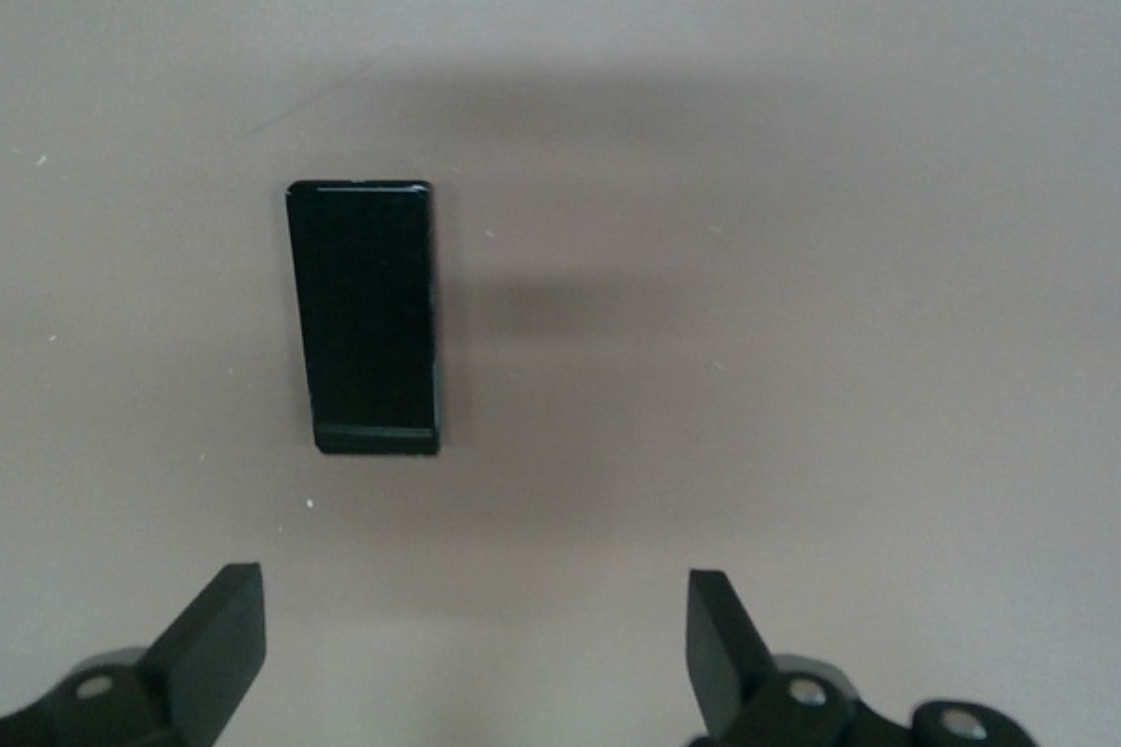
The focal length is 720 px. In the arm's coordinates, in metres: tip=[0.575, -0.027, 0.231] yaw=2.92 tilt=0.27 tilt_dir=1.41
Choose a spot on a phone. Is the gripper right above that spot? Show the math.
Phone: at (362, 235)
Going straight down, the gripper lands at: (496, 266)
Offset right in the picture ≈ -0.067 m
Offset up in the picture ≈ 0.021 m
Picture right, in the arm's axes = (cos(yaw), sin(yaw)) = (cos(2.92), sin(2.92)) = (-0.976, 0.220)
Picture up, in the arm's axes = (-sin(yaw), cos(yaw)) = (-0.220, -0.976)
Move = offset right * picture right + offset up * picture up = -0.067 * (-0.976, 0.220) + 0.021 * (-0.220, -0.976) = (0.061, -0.035) m
Goal = tip + move = (0.575, -0.027) + (0.061, -0.035) = (0.636, -0.062) m
Distance to move = sqrt(0.061^2 + (-0.035)^2) = 0.070 m
Lined up (within 0.02 m)? 0.070 >= 0.02, so no
